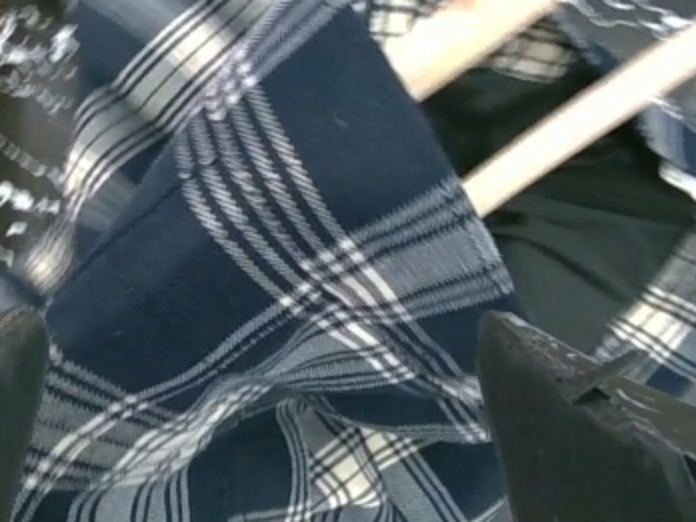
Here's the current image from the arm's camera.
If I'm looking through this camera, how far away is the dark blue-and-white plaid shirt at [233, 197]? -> 17.4cm, roughly.
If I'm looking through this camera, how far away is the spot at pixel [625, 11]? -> 50.5cm, roughly.
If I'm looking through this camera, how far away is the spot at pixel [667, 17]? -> 50.2cm, roughly.
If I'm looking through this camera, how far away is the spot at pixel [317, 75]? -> 16.4cm, roughly.
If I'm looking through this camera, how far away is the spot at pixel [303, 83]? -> 16.5cm, roughly.
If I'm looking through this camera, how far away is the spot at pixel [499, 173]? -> 26.0cm, roughly.
